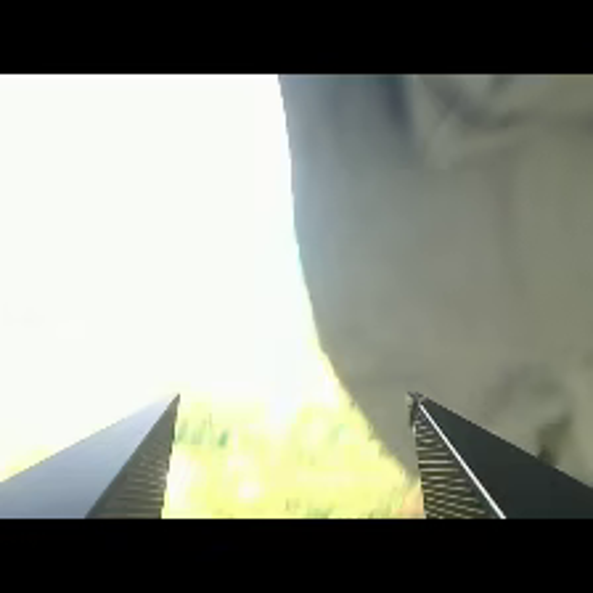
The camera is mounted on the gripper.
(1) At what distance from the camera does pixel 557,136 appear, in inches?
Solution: 13.2 in
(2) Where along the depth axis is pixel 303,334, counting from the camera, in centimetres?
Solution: 32.4 cm
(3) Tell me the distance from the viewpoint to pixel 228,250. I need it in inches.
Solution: 12.0 in
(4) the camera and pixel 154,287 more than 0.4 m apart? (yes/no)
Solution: no
